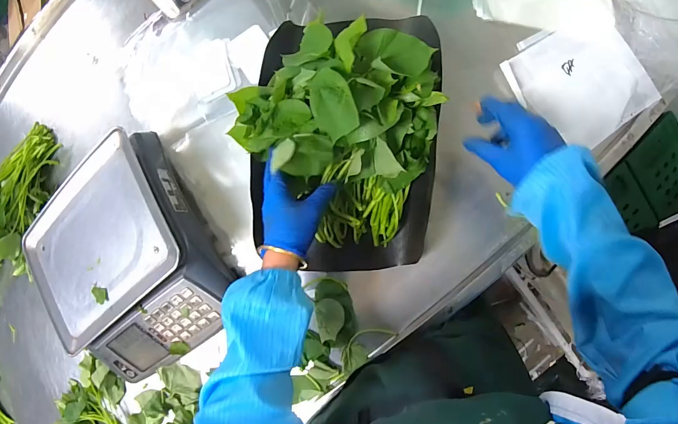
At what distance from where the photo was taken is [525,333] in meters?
1.202

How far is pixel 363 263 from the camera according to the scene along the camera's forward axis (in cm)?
55.4

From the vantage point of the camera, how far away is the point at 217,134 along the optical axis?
59.4 centimetres

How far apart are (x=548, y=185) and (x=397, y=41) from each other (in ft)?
0.823

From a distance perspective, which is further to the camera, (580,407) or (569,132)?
(569,132)

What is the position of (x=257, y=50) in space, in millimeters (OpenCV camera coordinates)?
(-133, -255, 561)

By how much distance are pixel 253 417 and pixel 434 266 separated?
33.4cm

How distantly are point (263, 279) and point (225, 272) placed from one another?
18.7 cm

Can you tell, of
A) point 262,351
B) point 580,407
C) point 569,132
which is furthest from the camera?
point 569,132

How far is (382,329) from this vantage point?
0.556 metres

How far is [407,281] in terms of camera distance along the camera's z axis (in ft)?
1.808

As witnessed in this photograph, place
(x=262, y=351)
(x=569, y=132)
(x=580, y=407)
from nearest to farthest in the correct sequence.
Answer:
1. (x=580, y=407)
2. (x=262, y=351)
3. (x=569, y=132)

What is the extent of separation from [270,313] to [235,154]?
30.2cm

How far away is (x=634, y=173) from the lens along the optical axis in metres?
0.602

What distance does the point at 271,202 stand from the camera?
45.4 cm

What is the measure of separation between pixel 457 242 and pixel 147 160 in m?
0.477

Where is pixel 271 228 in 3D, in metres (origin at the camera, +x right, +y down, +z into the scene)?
(-0.078, 0.018, 0.442)

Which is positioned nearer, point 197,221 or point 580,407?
point 580,407

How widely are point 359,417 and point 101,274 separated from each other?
0.441 metres

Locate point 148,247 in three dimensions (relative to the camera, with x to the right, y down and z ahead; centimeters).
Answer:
(-27.0, 4.7, 49.3)

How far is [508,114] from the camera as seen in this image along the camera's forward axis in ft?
1.178

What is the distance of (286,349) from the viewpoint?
0.371m
